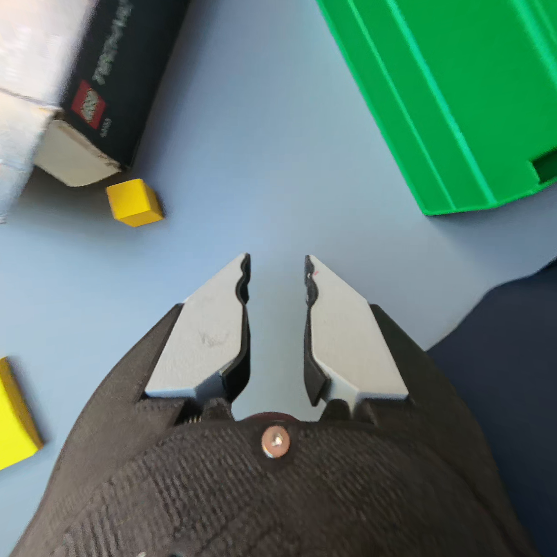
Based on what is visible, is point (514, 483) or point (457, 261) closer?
point (514, 483)

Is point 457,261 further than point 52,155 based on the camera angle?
Yes

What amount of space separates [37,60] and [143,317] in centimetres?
16.8

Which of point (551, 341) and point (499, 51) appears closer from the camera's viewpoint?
point (499, 51)

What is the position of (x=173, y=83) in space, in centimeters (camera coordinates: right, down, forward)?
(-9.2, -17.0, 20.4)

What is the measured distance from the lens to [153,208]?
184 millimetres

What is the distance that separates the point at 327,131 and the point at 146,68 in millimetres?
153

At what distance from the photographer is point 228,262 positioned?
0.666 feet

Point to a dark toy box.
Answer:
(114, 75)

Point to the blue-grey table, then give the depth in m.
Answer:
(271,150), 0.208 m

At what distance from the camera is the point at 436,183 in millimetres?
192

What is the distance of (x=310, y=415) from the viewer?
202 millimetres

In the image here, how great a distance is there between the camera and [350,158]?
21.3 centimetres

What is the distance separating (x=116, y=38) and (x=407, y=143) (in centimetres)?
22.4

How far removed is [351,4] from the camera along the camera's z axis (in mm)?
190

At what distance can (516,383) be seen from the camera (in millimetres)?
153

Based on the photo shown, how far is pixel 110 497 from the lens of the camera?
4.2cm

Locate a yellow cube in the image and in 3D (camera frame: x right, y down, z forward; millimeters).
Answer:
[134, 202], at (-108, -57, 175)

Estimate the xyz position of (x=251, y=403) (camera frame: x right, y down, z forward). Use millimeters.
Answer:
(-23, 107, 199)

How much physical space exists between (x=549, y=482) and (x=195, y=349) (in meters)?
0.18
